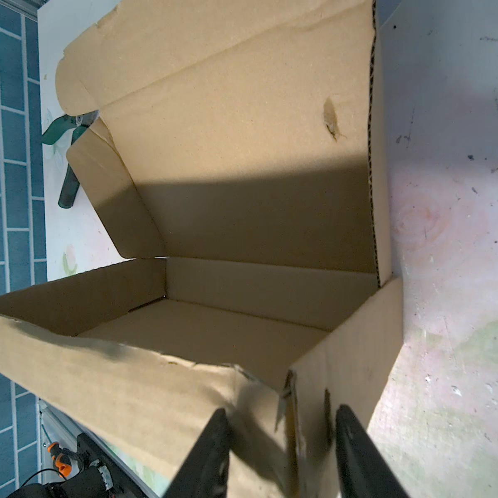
Side offset from my fingertips to the box at pixel (229, 159)? A rough figure will do.
left by 37 mm
From the gripper's perspective, how far above or below its aim is the box at pixel (229, 159)? A rough figure will do.
up by 55 mm
What advance is still needed to bring the fingertips level with the box at pixel (229, 159)? A rough figure will do.
about 158 mm
